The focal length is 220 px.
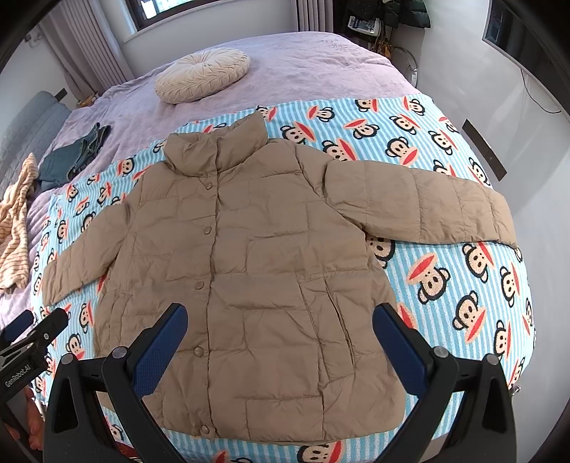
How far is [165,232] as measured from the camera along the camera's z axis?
38.1 cm

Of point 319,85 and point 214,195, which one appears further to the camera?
point 319,85

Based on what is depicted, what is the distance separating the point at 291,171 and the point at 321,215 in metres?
0.109

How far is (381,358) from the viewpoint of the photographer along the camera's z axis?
0.798 ft

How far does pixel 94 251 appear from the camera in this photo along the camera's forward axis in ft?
1.259

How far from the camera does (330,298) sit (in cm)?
29.1

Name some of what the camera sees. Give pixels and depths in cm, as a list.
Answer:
- jacket [257,271]: 32.3 cm

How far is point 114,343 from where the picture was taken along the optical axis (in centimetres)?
29.3

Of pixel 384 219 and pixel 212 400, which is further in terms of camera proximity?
pixel 384 219

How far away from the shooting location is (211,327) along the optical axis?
0.934ft

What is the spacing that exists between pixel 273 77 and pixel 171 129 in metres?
0.380

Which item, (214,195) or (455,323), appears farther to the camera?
(214,195)

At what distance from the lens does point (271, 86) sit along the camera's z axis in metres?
0.564

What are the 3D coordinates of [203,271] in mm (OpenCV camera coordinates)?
(-121, 45, 334)

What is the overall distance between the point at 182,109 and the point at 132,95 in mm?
665

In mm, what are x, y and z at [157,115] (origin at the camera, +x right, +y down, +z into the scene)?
(-445, -468, 611)

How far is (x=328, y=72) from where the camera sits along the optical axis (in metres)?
0.582

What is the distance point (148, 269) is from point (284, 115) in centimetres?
47.4
